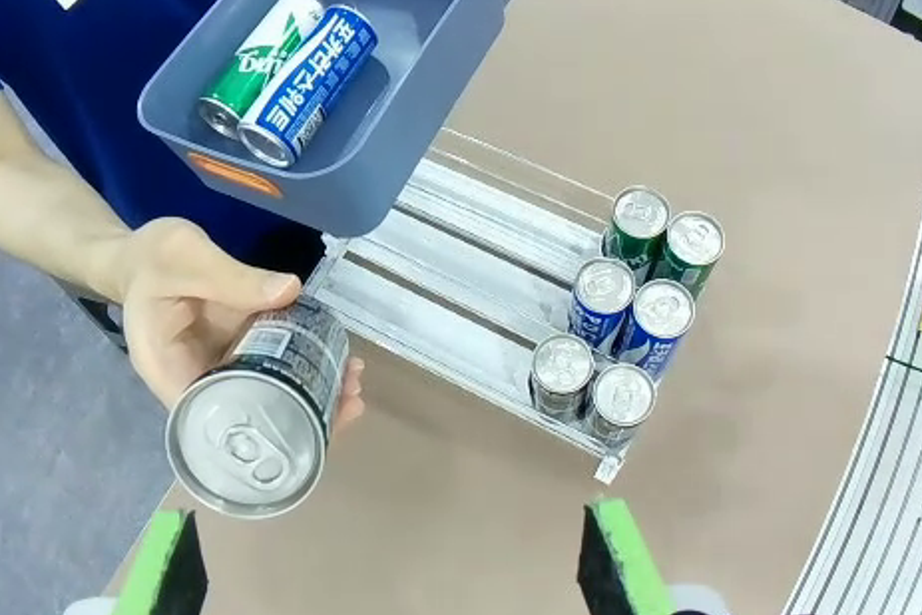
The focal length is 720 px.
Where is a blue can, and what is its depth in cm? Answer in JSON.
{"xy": [281, 122], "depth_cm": 52.2}
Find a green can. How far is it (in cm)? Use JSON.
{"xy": [295, 16], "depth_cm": 55.9}
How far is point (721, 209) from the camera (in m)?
0.733
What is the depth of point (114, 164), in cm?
65.7
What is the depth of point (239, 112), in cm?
52.8
